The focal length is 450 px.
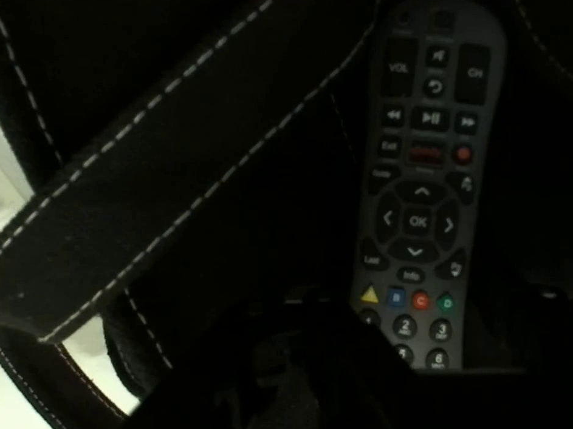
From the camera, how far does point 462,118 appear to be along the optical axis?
14.4cm

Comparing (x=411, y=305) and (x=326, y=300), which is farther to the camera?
(x=411, y=305)

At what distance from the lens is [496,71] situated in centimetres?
14.1

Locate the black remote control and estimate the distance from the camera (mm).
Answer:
(417, 221), 148 mm

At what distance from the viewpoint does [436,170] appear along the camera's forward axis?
0.481 ft

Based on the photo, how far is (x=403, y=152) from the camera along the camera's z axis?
148 mm

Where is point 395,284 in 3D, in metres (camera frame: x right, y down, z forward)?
(0.038, 0.024, 0.151)

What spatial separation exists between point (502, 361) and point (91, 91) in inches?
6.33

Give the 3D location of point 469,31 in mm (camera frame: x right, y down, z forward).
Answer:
(60, -60, 141)

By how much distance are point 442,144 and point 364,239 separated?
42 mm

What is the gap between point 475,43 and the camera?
0.462ft

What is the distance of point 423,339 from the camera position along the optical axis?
0.150m

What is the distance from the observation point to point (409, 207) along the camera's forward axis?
0.148 m

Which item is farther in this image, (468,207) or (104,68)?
(468,207)

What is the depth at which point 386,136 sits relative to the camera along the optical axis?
0.148 m

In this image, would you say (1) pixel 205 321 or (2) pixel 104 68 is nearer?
(2) pixel 104 68

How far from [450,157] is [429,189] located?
0.042 ft

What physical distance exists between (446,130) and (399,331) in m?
0.071
